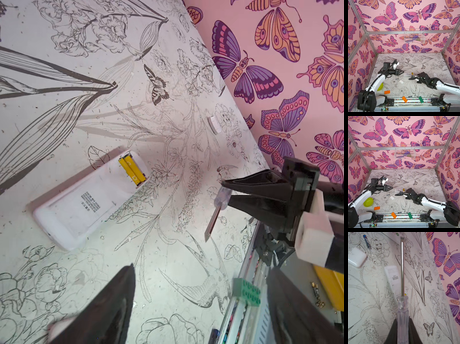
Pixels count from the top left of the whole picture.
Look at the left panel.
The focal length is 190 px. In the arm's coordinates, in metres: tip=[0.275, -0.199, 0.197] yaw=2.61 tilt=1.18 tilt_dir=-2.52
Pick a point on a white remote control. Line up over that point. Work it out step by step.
White remote control: at (84, 205)
Where the gripper would land: (75, 288)
Offset right in the image ≈ -0.018 m, ignoring height (the point only appears right of the landing spot because of the viewpoint)
Offset up in the image ≈ 0.079 m
Image right, in the arm's axes = (cos(yaw), sin(yaw)) = (cos(2.61), sin(2.61)) = (-0.862, 0.507)
Image up, in the arm's axes = (-sin(yaw), cos(yaw)) = (-0.507, -0.862)
Move = offset right * image right + offset up * image up = -0.018 * (-0.862, 0.507) + 0.079 * (-0.507, -0.862) = (-0.025, -0.077) m
New position = tip + move = (0.275, -0.199) + (-0.025, -0.077) = (0.250, -0.276) m
Length of the move = sqrt((-0.025)^2 + (-0.077)^2) = 0.081 m
Lined up before the move (within 0.02 m)? 0.081 >= 0.02, so no
